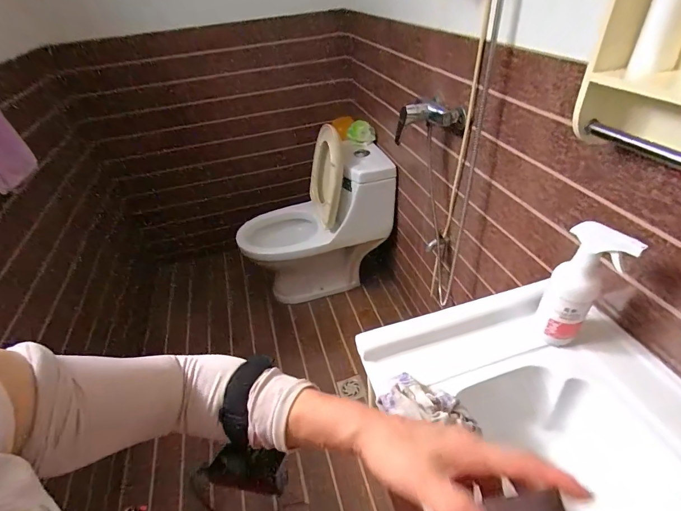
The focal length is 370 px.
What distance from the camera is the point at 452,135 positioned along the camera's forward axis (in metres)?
1.07

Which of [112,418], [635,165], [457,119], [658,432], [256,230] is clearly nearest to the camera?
[112,418]

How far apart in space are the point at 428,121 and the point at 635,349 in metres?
0.72

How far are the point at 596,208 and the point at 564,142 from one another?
0.14 m

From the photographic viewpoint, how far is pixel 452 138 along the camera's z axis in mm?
1085

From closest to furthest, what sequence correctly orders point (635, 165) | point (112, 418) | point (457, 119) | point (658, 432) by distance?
point (112, 418) < point (658, 432) < point (635, 165) < point (457, 119)

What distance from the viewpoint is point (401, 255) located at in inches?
67.03

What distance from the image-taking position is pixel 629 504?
52.2 cm

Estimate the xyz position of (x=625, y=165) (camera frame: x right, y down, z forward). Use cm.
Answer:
(47.1, -15.0, 60.4)

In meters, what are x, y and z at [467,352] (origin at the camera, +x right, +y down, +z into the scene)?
(0.224, 0.171, 0.646)

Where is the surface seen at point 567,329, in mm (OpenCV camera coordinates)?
(391, 127, 629)

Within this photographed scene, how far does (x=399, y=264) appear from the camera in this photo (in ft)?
5.73

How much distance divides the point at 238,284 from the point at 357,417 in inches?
68.95

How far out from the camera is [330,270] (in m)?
1.85

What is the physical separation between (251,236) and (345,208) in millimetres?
465

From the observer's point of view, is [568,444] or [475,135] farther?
[475,135]

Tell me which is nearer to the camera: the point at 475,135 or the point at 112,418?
the point at 112,418

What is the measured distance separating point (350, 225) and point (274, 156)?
68.0 cm

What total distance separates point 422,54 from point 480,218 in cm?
58.9

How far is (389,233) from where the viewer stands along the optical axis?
166.3 centimetres

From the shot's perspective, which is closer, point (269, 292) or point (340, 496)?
point (340, 496)

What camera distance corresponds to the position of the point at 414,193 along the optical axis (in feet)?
4.72

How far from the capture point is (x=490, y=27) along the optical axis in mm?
813
